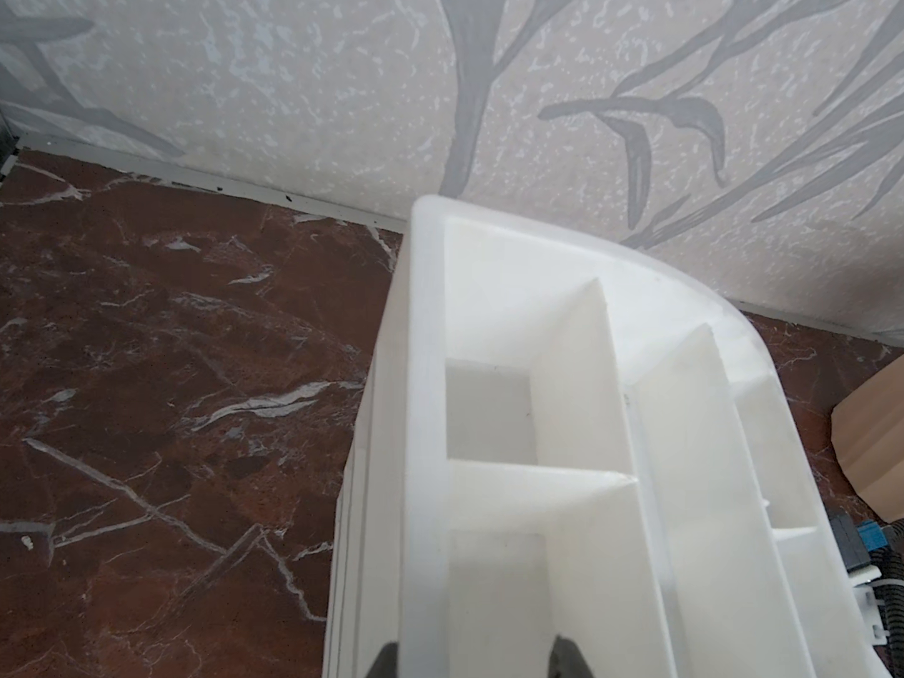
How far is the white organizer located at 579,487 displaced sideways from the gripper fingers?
Right: 3.3 cm.
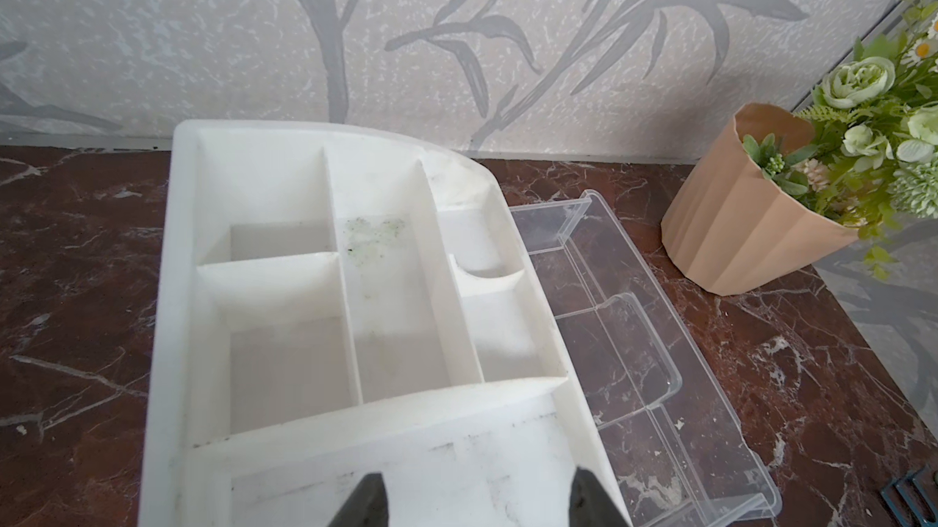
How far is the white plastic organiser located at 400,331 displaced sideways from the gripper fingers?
Left: 4.1 cm.
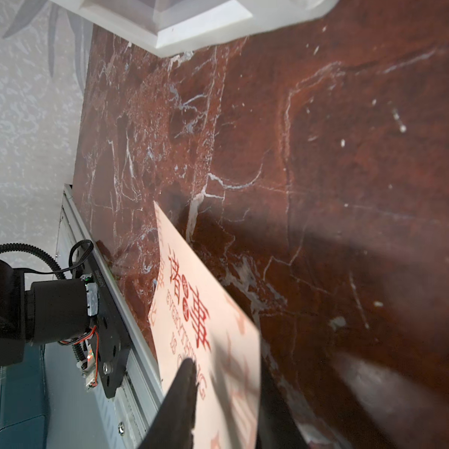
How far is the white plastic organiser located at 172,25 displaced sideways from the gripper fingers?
Left: 3.6 cm.
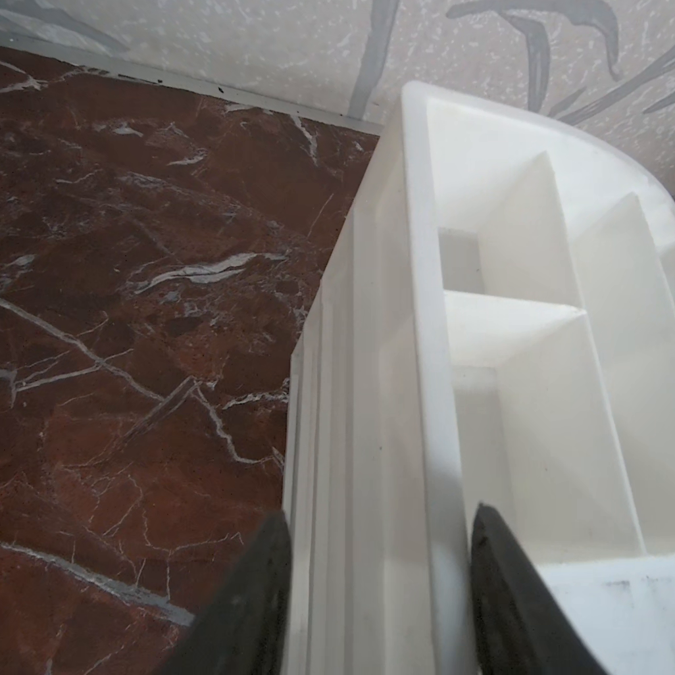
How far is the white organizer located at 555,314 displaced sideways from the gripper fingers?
Right: 5.8 cm.
